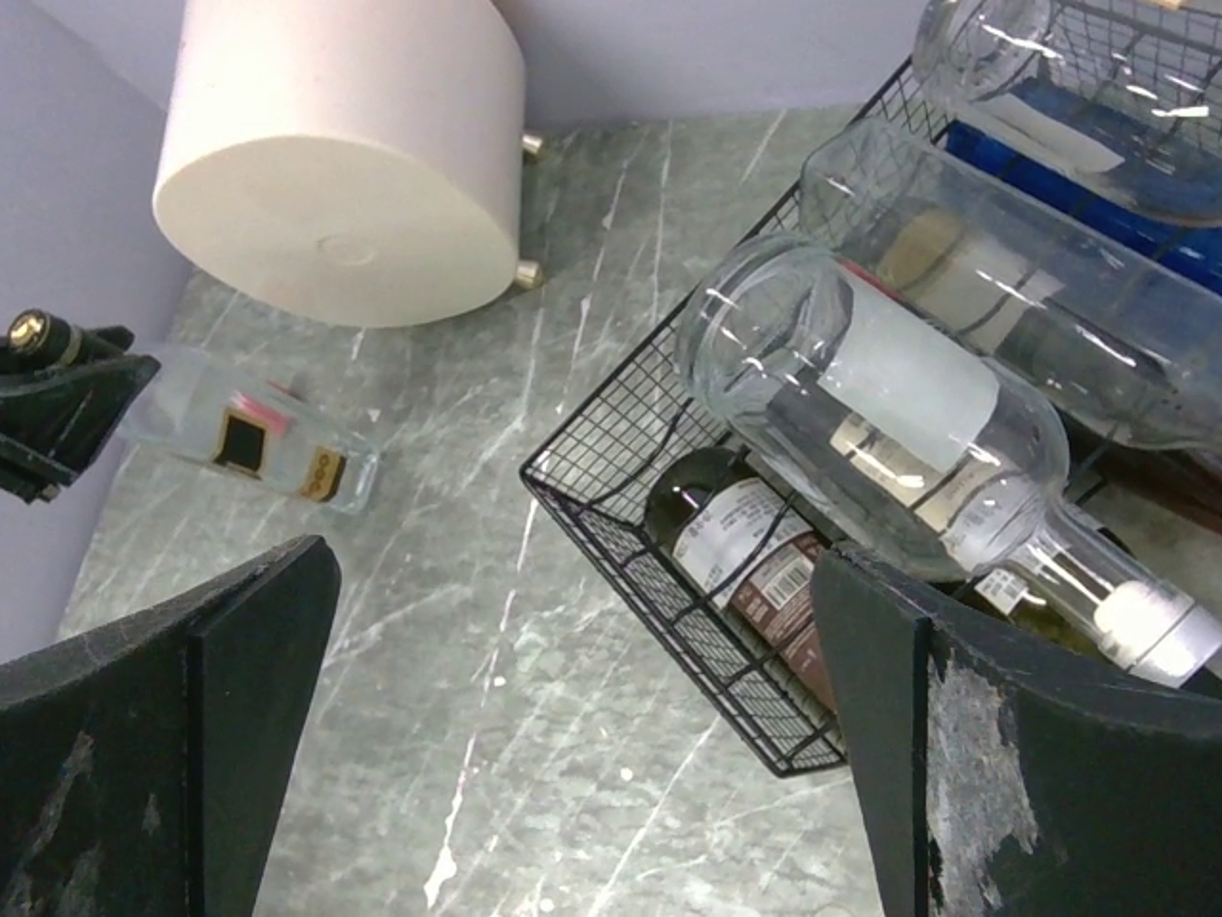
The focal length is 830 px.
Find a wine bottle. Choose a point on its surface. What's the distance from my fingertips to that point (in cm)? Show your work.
Where the fingertips would meet: at (572, 559), depth ≈ 14.9 cm
Wine bottle: at (913, 438), depth ≈ 32.3 cm
Forward = object depth − fingertip depth = 32.3 − 14.9 = 17.4 cm
Right of the fingertips ≈ 12.6 cm
Down from the fingertips ≈ -2.5 cm
Total distance = √(forward² + right² + down²) = √(17.4² + 12.6² + (-2.5)²) = 21.6 cm
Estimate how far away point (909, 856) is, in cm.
10.3
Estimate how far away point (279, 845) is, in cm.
61.1
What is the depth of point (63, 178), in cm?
79.4
